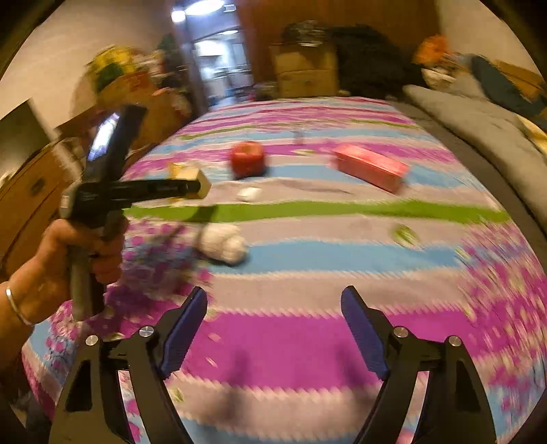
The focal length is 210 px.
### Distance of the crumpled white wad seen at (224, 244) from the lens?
About 0.219 metres.

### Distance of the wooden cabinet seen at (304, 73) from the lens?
About 1.146 metres.

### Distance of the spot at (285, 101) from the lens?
About 0.903 metres.

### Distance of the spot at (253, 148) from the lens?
About 0.354 metres.

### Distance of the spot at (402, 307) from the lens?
About 0.163 metres.

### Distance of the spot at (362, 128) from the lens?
About 0.510 metres.

